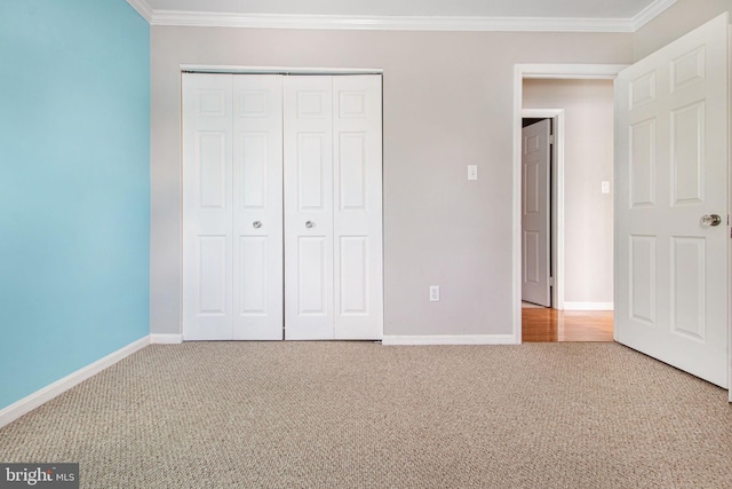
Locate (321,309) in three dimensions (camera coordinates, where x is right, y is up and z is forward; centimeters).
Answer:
(-35, -51, 305)

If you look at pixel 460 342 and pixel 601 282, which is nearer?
pixel 460 342

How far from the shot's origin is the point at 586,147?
4.23 meters

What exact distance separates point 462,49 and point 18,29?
2.68 meters

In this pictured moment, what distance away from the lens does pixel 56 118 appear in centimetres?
204

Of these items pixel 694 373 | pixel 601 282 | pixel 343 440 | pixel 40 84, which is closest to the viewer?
pixel 343 440

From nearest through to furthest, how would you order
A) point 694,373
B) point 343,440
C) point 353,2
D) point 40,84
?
point 343,440 < point 40,84 < point 694,373 < point 353,2

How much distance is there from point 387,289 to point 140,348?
6.12 ft

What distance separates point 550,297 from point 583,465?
319 cm

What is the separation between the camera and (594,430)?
66.1 inches

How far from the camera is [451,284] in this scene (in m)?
3.00

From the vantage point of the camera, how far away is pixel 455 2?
2.76m

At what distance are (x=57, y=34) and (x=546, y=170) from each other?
4.34 meters

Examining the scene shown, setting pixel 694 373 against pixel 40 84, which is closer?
pixel 40 84

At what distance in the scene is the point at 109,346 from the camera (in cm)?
249

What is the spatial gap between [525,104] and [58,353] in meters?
4.55

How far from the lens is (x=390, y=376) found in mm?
2312

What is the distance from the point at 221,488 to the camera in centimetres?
130

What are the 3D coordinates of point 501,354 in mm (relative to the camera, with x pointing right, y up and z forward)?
(953, -772, 2723)

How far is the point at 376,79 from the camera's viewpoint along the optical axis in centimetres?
300

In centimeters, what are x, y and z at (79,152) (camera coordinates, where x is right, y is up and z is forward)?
(-165, 53, 222)

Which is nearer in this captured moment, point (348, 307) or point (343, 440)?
point (343, 440)

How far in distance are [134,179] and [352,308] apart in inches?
72.8
